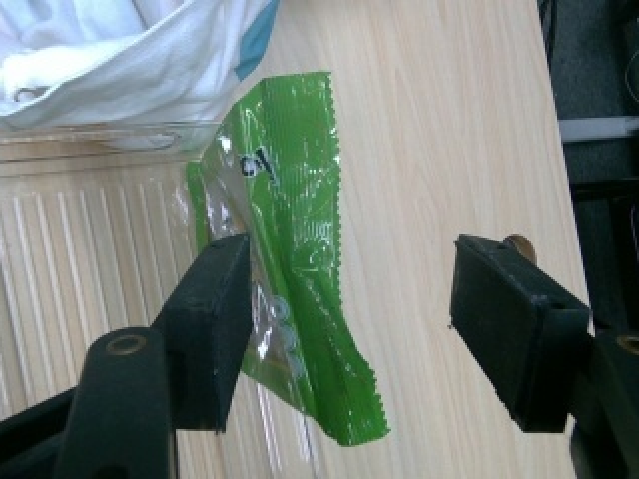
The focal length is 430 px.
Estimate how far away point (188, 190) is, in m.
0.261
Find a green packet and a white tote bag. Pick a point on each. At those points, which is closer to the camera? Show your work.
Green packet: at (264, 178), depth ≈ 13.6 cm
White tote bag: at (22, 64), depth ≈ 16.5 cm
Depths: 13.6 < 16.5
Answer: green packet
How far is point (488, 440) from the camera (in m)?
0.349
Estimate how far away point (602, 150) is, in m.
1.317
